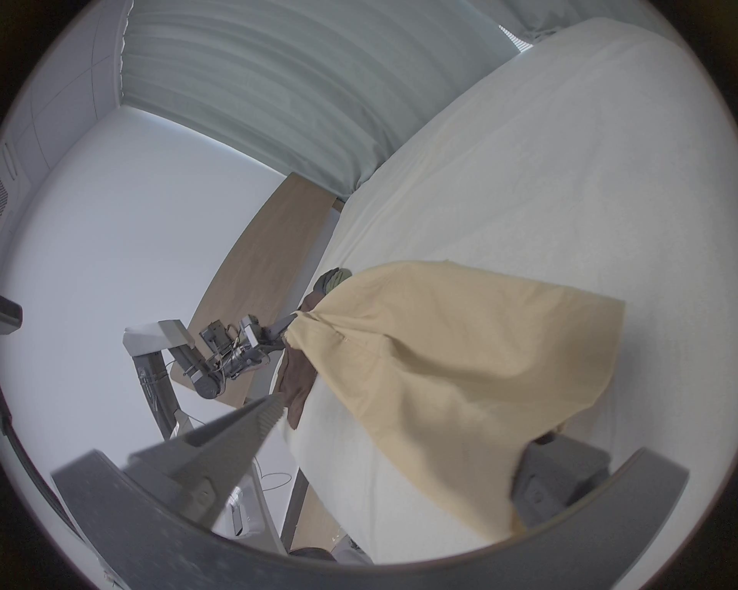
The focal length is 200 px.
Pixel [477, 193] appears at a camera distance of 296 mm.
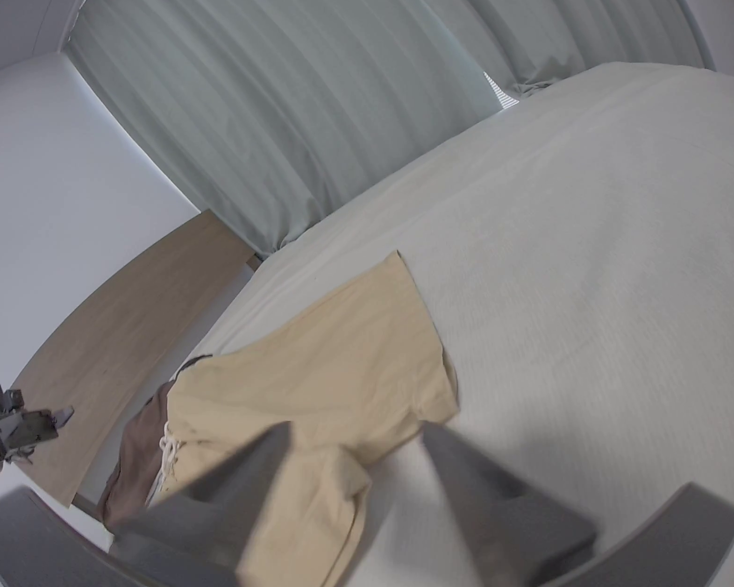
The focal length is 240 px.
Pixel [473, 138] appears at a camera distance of 593 mm.
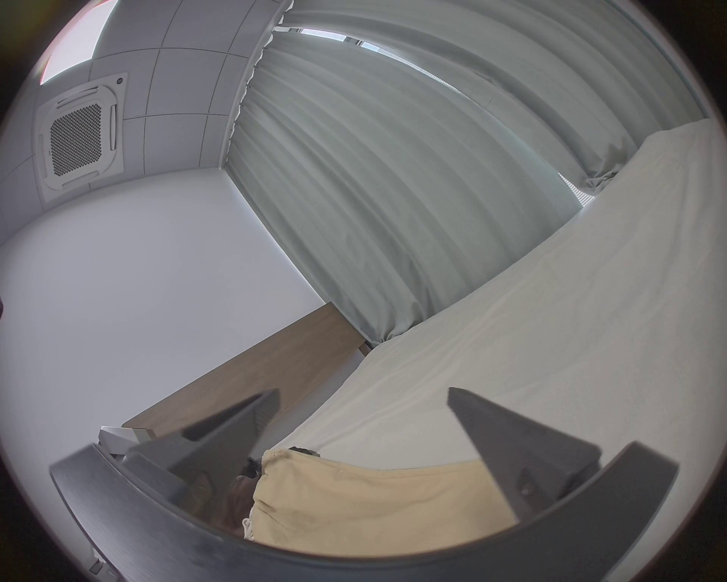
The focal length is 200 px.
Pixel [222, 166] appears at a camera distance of 1711 mm.
